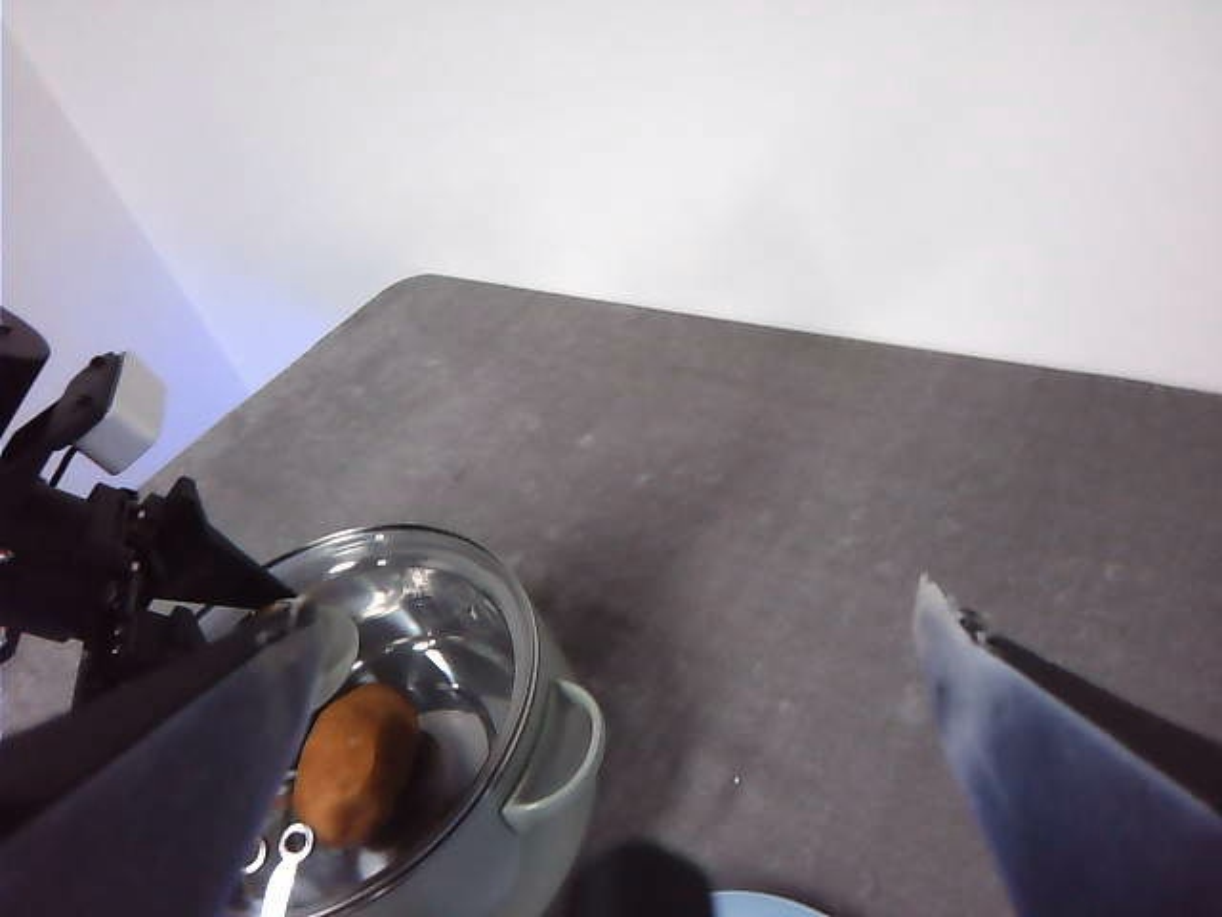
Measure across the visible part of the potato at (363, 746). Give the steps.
Real size ≈ 8.7 cm
Edges: (318, 837), (392, 689)
Size in the image = √((392 - 318)² + (837 - 689)²) = 165 px
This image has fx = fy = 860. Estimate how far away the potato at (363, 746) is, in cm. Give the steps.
Distance = focal length × real size / size in the image = 860 × 8.7 / 165 = 45.3 cm
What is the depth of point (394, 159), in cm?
96.7
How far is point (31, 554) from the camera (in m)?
0.337
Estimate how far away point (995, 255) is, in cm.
66.7
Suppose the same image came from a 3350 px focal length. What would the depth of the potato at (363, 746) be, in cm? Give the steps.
Distance = focal length × real size / size in the image = 3350 × 8.7 / 165 = 176.6 cm
